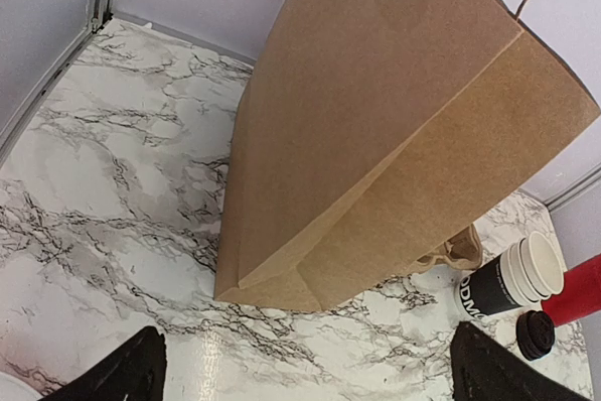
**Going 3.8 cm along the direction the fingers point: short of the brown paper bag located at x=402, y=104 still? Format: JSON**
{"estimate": true}

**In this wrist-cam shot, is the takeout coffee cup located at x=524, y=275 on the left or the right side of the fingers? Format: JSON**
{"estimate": "right"}

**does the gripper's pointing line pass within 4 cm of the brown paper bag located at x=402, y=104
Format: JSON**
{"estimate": false}

